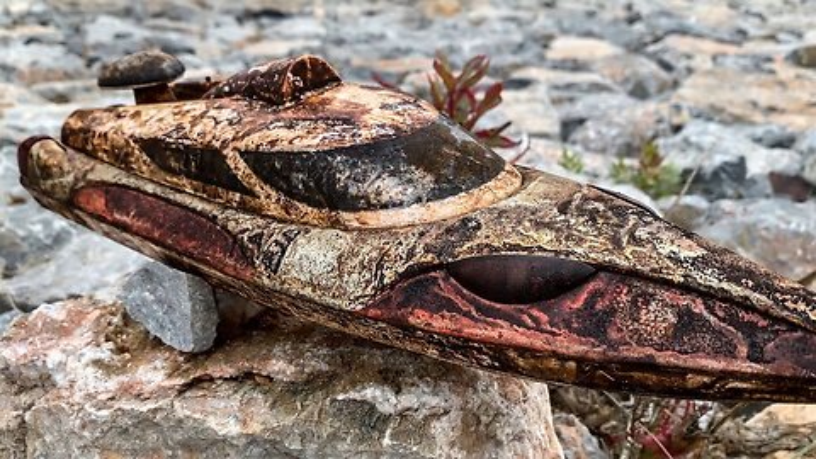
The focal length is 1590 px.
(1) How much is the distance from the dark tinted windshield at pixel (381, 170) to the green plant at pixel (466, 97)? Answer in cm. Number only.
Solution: 25.0
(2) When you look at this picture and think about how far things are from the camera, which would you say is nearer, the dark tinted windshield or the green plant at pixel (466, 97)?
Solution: dark tinted windshield
